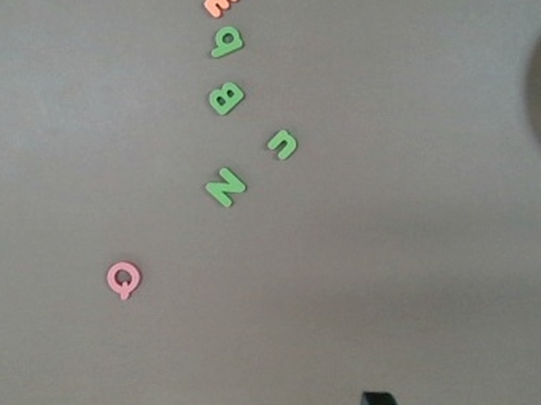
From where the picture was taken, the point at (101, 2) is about 607mm away.
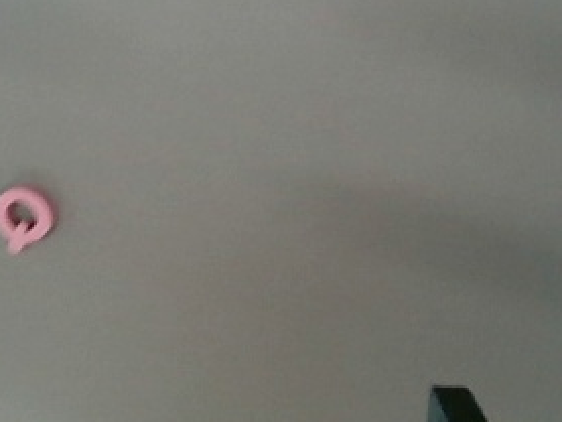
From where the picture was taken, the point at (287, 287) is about 433mm away.
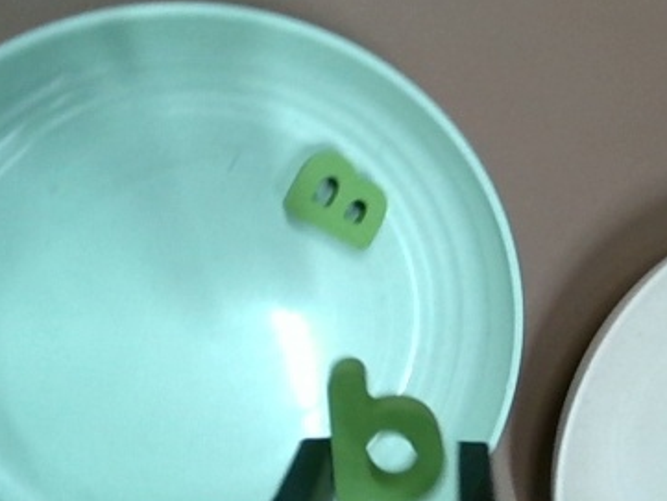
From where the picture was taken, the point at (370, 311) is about 247mm away.
